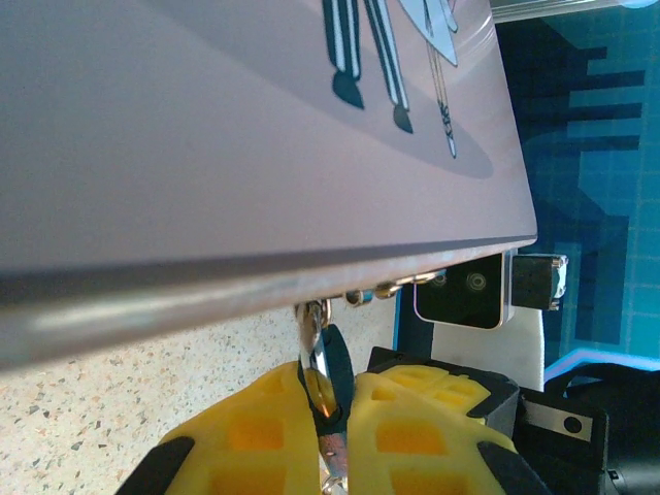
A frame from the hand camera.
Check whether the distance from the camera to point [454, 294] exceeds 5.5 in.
yes

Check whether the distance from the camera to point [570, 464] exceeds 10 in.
no

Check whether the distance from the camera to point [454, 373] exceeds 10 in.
no

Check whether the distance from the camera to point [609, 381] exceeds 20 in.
no

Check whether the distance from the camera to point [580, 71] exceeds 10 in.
yes

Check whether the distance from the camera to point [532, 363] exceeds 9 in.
no

